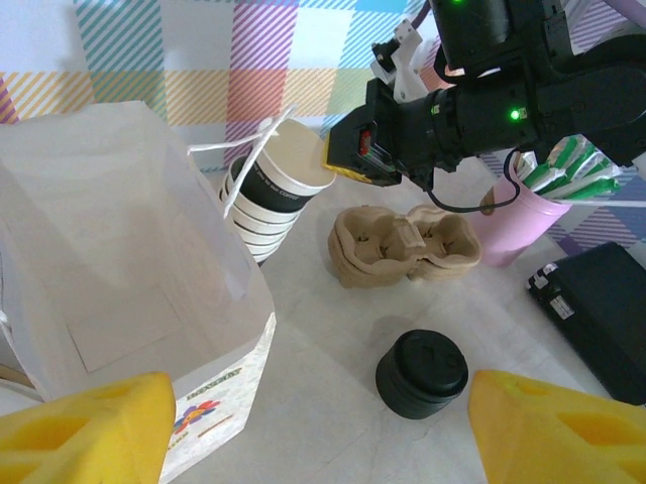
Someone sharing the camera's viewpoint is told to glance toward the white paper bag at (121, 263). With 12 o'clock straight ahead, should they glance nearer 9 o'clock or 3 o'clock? 9 o'clock
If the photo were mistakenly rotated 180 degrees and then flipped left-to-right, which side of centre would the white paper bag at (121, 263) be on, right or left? left
